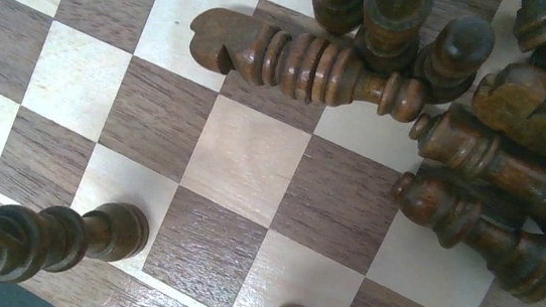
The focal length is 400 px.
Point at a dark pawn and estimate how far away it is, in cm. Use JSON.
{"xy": [449, 63], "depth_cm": 8.4}
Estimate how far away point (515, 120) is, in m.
0.094
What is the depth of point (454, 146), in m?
0.093
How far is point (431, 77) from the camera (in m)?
0.094
